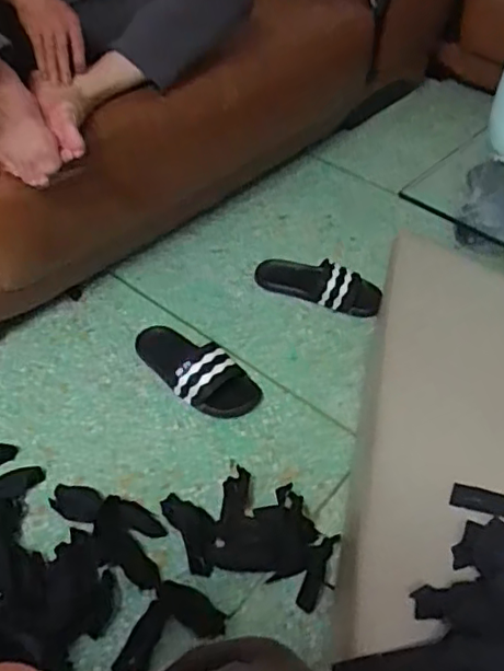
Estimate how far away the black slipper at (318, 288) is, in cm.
125.9
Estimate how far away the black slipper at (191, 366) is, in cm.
110.6
